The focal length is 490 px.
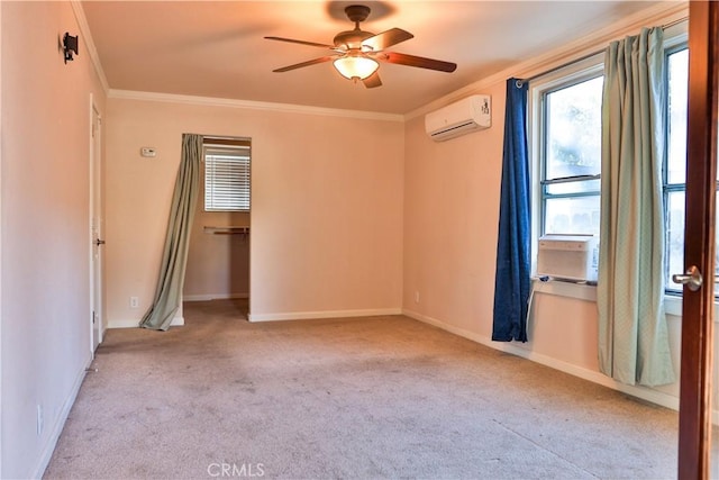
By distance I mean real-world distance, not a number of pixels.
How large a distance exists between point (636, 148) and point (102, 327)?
4.69 m

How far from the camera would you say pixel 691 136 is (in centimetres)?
168

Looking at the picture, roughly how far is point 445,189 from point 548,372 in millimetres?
2229

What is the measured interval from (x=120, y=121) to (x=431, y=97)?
3.27 meters

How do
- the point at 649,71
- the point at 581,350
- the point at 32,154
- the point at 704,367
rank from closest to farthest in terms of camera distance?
the point at 704,367
the point at 32,154
the point at 649,71
the point at 581,350

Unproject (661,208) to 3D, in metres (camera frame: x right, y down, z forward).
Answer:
(1.77, -0.19, 2.89)

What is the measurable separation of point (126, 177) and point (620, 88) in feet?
15.1

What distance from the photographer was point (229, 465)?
2.24 meters

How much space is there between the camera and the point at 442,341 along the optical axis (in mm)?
4695

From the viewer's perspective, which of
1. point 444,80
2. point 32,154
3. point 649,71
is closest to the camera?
point 32,154

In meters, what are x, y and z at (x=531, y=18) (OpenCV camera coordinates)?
(1.13, -1.45, 3.23)

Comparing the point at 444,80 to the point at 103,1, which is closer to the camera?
the point at 103,1

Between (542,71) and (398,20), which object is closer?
(398,20)

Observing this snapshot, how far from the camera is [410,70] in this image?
4277mm

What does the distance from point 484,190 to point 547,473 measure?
2.84m

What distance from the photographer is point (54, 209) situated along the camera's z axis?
249 centimetres

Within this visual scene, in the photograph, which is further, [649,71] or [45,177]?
[649,71]

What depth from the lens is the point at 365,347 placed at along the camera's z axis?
14.5 ft

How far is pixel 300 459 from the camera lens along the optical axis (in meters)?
2.31

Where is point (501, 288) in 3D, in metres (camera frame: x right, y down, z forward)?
(1.19, 0.41, 4.12)

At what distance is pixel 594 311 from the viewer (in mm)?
3492

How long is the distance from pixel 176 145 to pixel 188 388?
2.98 metres

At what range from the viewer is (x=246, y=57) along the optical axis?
4.00m
